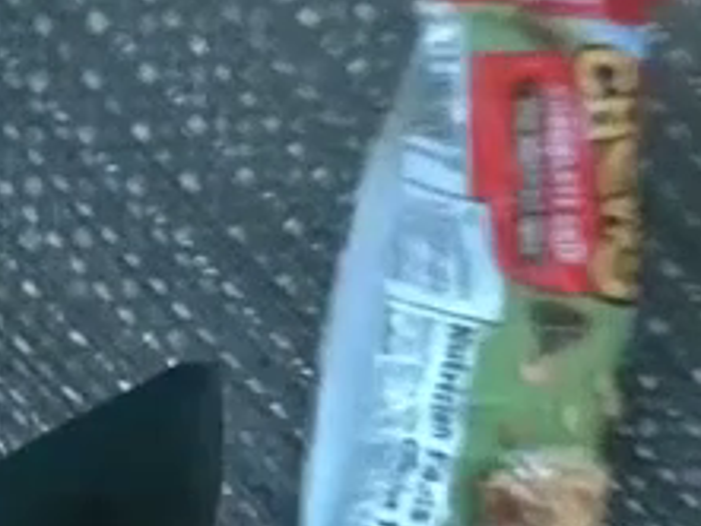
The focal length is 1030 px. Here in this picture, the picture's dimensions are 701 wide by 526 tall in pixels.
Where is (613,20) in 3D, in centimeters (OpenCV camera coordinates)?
(3.4, -3.1, 12.7)

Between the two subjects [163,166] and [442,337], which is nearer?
[442,337]

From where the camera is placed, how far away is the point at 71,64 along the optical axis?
0.153m

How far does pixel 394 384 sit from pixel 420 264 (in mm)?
16

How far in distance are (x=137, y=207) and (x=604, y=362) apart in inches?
2.81

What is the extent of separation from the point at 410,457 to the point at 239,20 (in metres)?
0.066

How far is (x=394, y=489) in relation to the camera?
0.443ft

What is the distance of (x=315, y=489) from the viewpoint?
14.0cm

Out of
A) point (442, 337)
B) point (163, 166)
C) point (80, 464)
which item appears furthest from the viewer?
point (163, 166)

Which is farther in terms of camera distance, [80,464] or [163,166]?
[163,166]

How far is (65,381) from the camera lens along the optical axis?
0.159 metres

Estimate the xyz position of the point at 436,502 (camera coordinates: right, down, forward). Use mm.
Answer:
(12, 31, 134)

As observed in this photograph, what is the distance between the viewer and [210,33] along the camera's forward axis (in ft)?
0.491

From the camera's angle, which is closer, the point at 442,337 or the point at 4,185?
the point at 442,337

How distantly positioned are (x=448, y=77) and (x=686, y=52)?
3.8cm

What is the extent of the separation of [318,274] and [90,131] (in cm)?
3.9

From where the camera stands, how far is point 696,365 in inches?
5.71

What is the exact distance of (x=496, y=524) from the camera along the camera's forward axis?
0.434ft

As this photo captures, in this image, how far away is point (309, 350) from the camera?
0.503 ft

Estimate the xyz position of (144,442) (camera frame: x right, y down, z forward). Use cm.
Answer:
(-1.7, 1.5, 8.8)

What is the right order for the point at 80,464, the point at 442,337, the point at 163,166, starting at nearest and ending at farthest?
the point at 80,464 < the point at 442,337 < the point at 163,166

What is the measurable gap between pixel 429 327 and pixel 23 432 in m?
0.067

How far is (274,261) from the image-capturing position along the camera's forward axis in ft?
0.500
